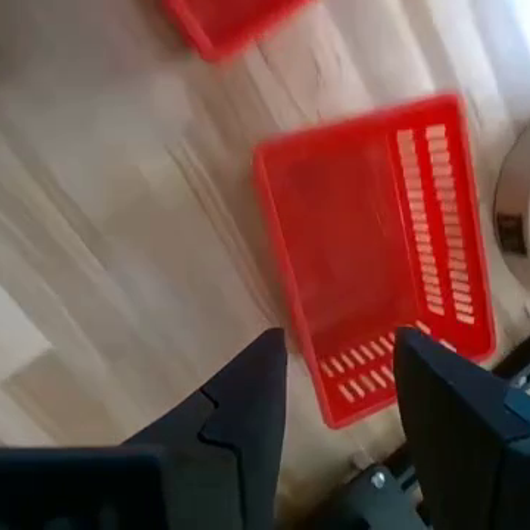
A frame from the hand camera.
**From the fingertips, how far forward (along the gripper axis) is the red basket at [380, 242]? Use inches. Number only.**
7.6

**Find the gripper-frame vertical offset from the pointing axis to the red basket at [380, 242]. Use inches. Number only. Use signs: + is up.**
-1.4

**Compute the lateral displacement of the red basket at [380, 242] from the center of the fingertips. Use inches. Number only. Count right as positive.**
1.6

